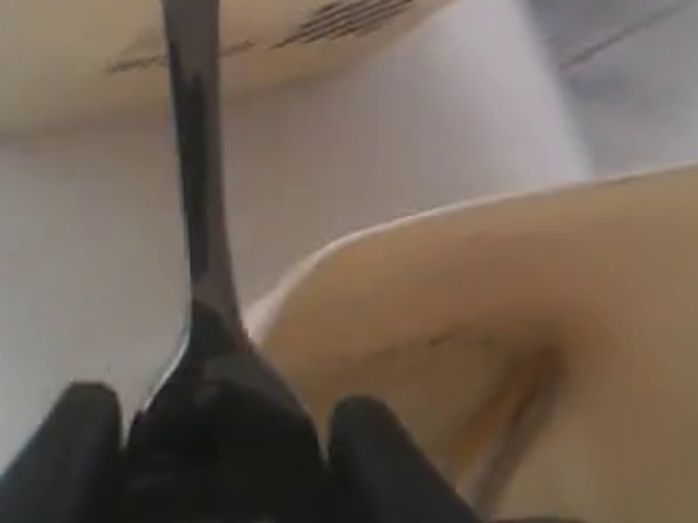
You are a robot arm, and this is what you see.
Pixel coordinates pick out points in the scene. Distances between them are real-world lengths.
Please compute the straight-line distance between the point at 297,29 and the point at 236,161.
Approximately 0.10 meters
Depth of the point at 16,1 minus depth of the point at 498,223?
Approximately -0.05 meters
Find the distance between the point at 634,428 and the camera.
Approximately 0.47 meters
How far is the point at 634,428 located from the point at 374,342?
Approximately 0.12 meters
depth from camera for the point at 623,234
Approximately 0.40 meters
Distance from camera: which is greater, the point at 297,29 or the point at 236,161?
The point at 236,161
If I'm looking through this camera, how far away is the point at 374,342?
Approximately 0.43 meters
